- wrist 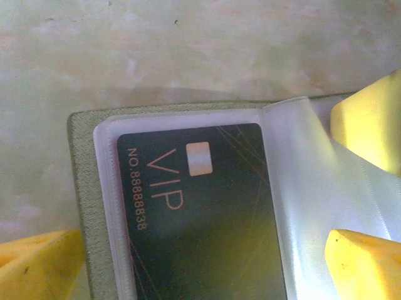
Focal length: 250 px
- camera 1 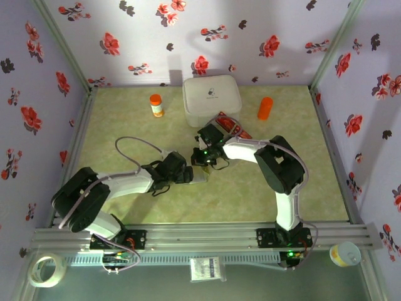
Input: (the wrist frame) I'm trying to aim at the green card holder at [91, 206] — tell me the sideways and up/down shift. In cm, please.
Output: Left by 3.7 cm, up by 1.6 cm
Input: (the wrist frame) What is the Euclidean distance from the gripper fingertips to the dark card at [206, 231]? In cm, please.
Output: 0.8 cm
